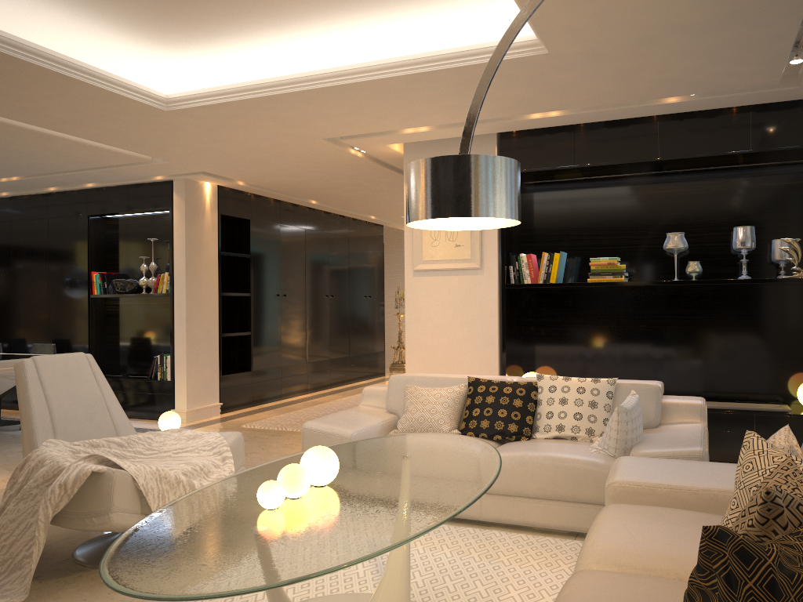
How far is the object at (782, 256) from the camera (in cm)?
525.7
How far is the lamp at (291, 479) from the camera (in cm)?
238.2
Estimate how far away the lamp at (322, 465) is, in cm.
254.1
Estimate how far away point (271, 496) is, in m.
2.209
